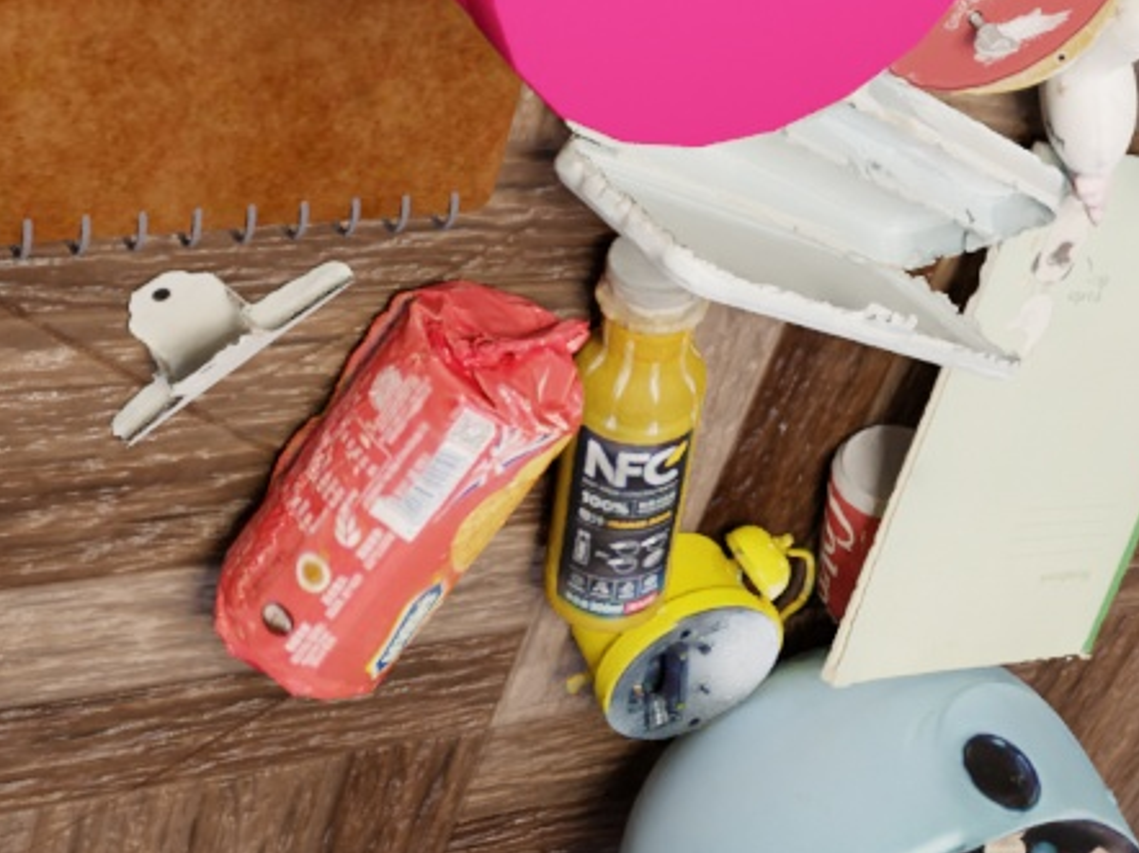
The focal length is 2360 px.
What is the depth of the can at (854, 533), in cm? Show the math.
Edges: (897, 424), (828, 615)
Real size ≈ 9.0 cm
Apparent size = √((897 - 828)² + (615 - 424)²) = 203 px
Depth = focal length × real size / apparent size = 2360 × 9.0 / 203 = 104.6 cm
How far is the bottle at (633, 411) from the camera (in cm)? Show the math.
Edges: (661, 271), (596, 630)
Real size ≈ 14.2 cm
Apparent size = √((661 - 596)² + (630 - 271)²) = 365 px
Depth = focal length × real size / apparent size = 2360 × 14.2 / 365 = 91.8 cm
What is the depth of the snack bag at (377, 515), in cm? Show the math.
Edges: (530, 301), (266, 676)
Real size ≈ 16.8 cm
Apparent size = √((530 - 266)² + (676 - 301)²) = 459 px
Depth = focal length × real size / apparent size = 2360 × 16.8 / 459 = 86.4 cm
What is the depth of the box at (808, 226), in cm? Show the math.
Edges: (569, 123), (987, 242)
Real size ≈ 15.6 cm
Apparent size = √((987 - 569)² + (242 - 123)²) = 435 px
Depth = focal length × real size / apparent size = 2360 × 15.6 / 435 = 84.6 cm
